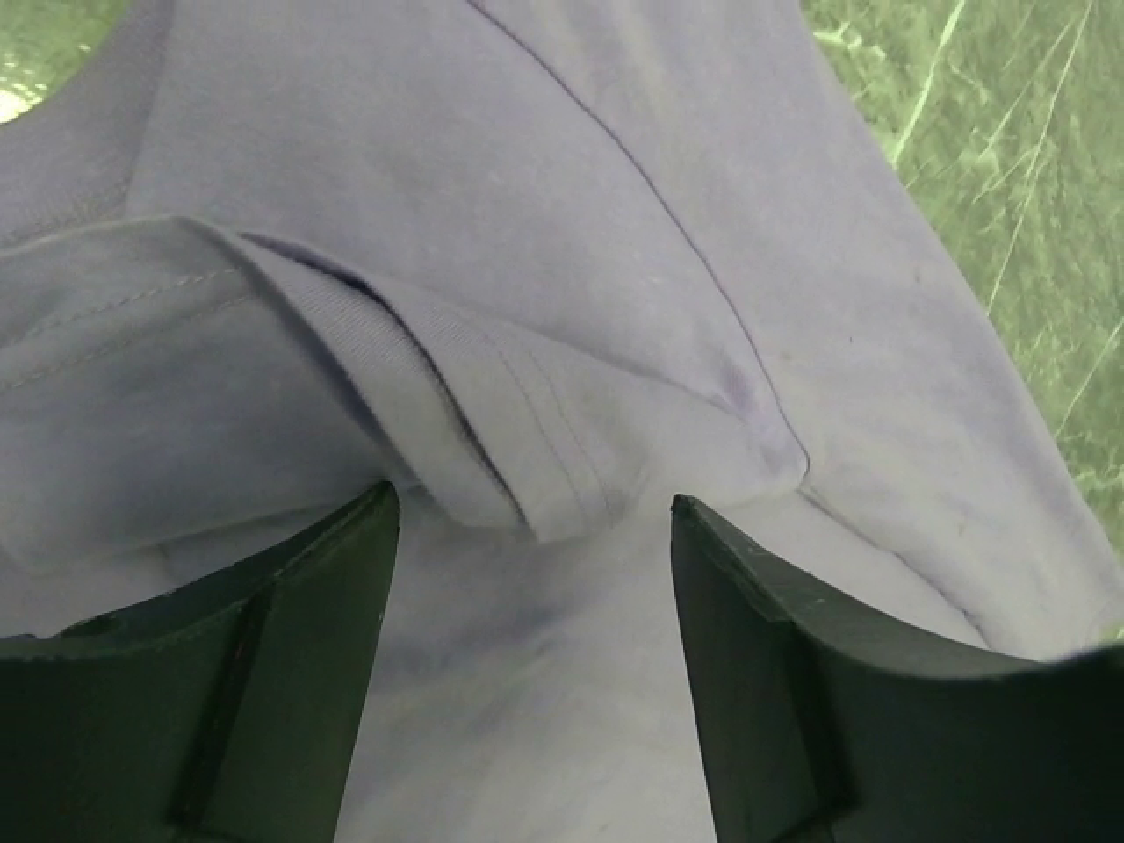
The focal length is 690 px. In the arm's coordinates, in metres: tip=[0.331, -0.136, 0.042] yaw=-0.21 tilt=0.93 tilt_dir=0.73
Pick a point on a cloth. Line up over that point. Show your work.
Cloth: pixel (555, 267)
Where the gripper would land: (510, 498)
Offset right in the picture ~ 0.019 m
Offset up in the picture ~ 0.051 m
Picture right, in the arm's axes = (cos(yaw), sin(yaw)) = (cos(-0.21), sin(-0.21)) = (0.978, -0.208)
Picture up, in the arm's axes = (-sin(yaw), cos(yaw)) = (0.208, 0.978)
Move = offset right * picture right + offset up * picture up = 0.019 * (0.978, -0.208) + 0.051 * (0.208, 0.978) = (0.029, 0.046) m
New position = tip + move = (0.331, -0.136) + (0.029, 0.046) = (0.360, -0.090) m
Length of the move = sqrt(0.029**2 + 0.046**2) = 0.054 m
Lined up to begin with (within 0.02 m)? 0.054 >= 0.02, so no
